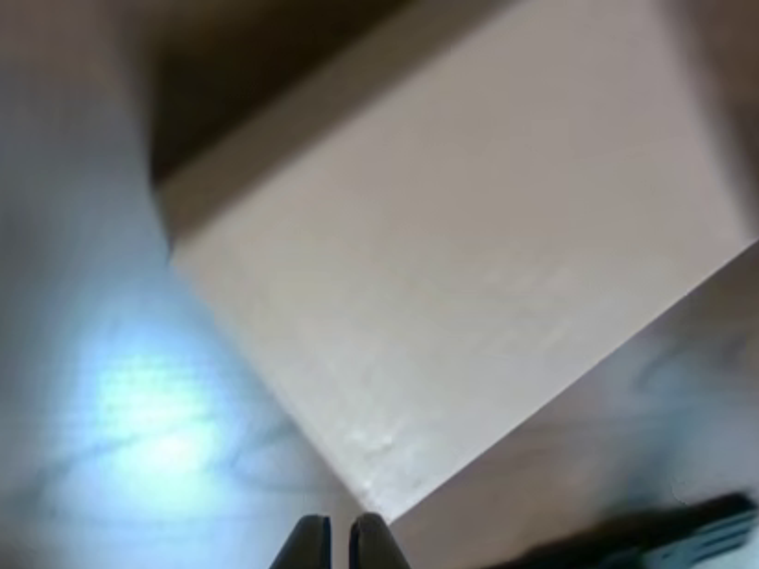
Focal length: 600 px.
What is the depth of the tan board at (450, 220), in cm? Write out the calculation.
Actual size ≈ 20.8 cm
Opposite edges: (257, 369), (681, 44)
Size in pixels = √((681 − 257)² + (369 − 44)²) = 534 px
Distance = focal length × actual size / size in pixels = 600 × 20.8 / 534 = 23.4 cm
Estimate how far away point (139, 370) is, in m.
0.316
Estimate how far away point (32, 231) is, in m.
0.268
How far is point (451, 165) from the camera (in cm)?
21.1
